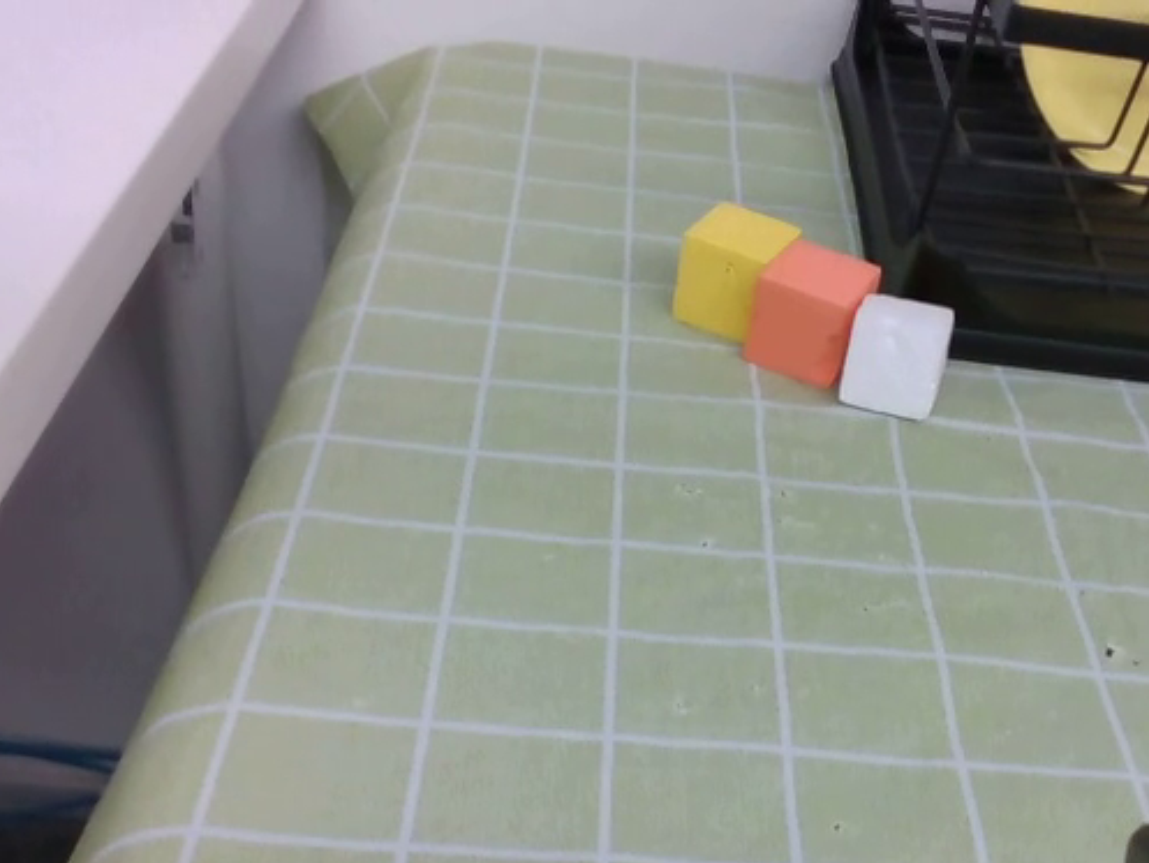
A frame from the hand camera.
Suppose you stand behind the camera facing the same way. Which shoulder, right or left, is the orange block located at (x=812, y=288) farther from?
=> left
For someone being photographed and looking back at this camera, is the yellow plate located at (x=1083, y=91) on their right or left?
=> left
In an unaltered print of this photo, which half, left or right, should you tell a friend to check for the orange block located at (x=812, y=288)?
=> right
